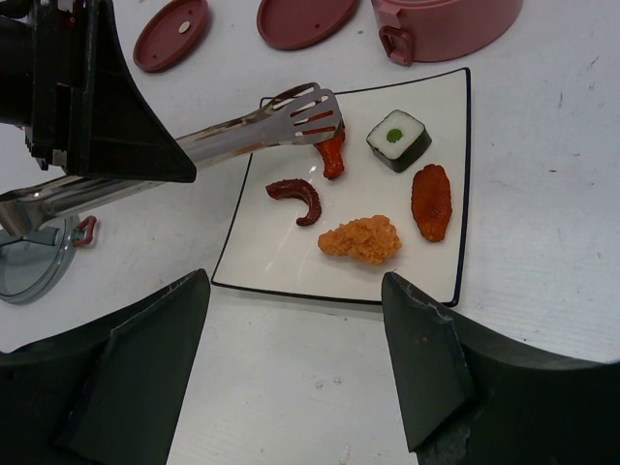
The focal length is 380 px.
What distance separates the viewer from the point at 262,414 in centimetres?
30.9

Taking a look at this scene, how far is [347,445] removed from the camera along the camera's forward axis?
0.276m

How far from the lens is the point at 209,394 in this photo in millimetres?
334

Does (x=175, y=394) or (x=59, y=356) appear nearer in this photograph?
(x=59, y=356)

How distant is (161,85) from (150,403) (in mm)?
553

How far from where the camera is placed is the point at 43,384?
0.058 metres

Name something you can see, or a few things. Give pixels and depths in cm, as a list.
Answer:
- chicken wing (431, 201): 29.6 cm
- white plate (282, 263): 34.2 cm
- orange nugget (360, 239): 28.6 cm
- dark-red curved sausage (313, 199): 34.9 cm

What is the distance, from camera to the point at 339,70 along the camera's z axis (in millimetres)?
425

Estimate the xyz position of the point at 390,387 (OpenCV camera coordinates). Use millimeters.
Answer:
(60, 110, 280)

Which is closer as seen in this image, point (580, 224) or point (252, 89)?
point (580, 224)

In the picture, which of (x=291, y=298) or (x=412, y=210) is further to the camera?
(x=291, y=298)

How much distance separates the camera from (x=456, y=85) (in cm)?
35.2

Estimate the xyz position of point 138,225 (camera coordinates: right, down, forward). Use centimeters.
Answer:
(-20.7, -1.6, 45.3)

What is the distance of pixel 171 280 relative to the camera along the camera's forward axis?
15.75 inches

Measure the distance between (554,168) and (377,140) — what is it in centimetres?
14.2

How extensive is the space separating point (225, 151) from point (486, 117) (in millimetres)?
231

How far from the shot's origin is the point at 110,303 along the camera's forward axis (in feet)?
1.383

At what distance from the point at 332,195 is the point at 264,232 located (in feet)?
0.241
